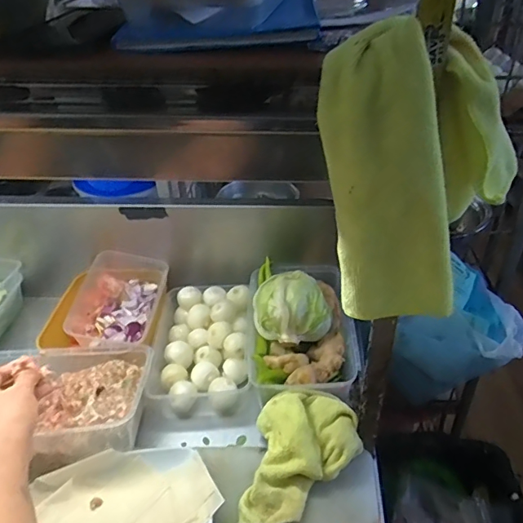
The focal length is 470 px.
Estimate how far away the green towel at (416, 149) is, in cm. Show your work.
Endpoints: (401, 15), (443, 316)
True span ~ 23.7 cm
Span in pixels = sqrt((443 - 401)**2 + (316 - 15)**2) = 304 px
Depth = focal length * true span / span in pixels = 470 * 23.7 / 304 = 36.6 cm
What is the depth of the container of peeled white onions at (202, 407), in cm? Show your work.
Endpoints: (201, 287), (201, 447)
True span ~ 25.1 cm
Span in pixels = 447 - 287 = 160 px
Depth = focal length * true span / span in pixels = 470 * 25.1 / 160 = 73.7 cm
